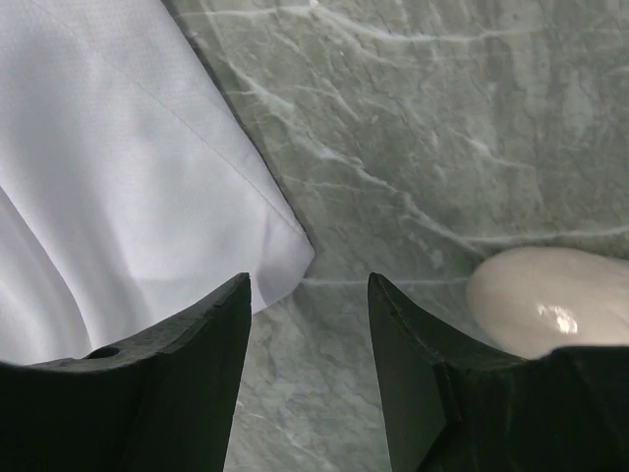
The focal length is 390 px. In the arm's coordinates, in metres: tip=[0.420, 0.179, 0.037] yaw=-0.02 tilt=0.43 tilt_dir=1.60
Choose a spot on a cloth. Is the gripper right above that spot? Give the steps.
Cloth: pixel (141, 199)
Spot straight below the gripper: (311, 256)
Error right in the picture ≈ -0.070 m
Error up in the picture ≈ 0.026 m
Picture right, in the arm's axes = (cos(yaw), sin(yaw)) = (cos(-0.02), sin(-0.02)) = (1.000, -0.020)
Picture up, in the arm's axes = (-sin(yaw), cos(yaw)) = (0.020, 1.000)
Move = error right × picture right + error up × picture up = -0.070 × (1.000, -0.020) + 0.026 × (0.020, 1.000) = (-0.069, 0.027) m
New position = tip + move = (0.420, 0.179) + (-0.069, 0.027) = (0.351, 0.206) m
Distance to move = √((-0.069)² + 0.027²) = 0.074 m
Lined up (within 0.02 m)? 0.074 ≥ 0.02, so no
